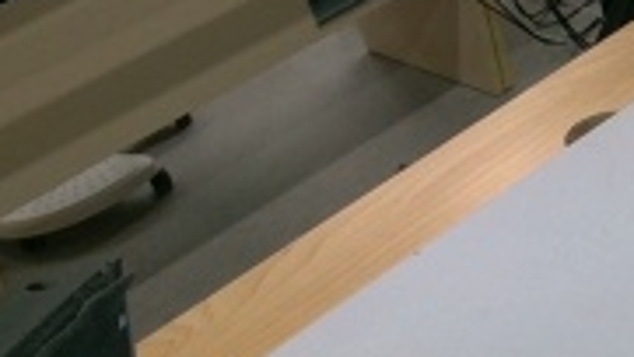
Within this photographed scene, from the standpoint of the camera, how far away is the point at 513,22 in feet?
5.65

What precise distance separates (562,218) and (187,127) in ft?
6.37

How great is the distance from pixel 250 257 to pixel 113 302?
1.52m

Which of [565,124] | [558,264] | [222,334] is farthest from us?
[565,124]

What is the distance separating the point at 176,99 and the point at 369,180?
473 millimetres

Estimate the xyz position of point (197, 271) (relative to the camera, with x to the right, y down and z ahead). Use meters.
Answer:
(-0.247, 0.199, 1.633)

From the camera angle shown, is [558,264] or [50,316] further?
[558,264]

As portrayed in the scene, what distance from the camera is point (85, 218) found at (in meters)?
1.86

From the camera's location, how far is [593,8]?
1.79 m

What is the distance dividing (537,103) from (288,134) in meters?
1.51

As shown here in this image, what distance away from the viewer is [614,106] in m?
0.45

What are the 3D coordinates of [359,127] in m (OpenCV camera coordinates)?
(0.108, -0.122, 1.885)

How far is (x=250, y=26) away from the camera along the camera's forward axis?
4.732ft

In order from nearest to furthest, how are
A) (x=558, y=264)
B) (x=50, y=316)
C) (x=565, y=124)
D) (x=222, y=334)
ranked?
(x=50, y=316) < (x=558, y=264) < (x=222, y=334) < (x=565, y=124)

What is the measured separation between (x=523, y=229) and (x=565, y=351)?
8.2 cm

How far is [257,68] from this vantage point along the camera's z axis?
148.0 centimetres

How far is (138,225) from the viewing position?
6.146ft

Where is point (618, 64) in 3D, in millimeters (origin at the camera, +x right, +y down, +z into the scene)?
(199, -75, 490)

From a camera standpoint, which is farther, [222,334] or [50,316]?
[222,334]

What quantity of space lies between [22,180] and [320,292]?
1.06 metres

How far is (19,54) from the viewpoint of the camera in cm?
126.4

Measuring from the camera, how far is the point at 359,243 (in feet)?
1.41

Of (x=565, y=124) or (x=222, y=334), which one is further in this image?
(x=565, y=124)
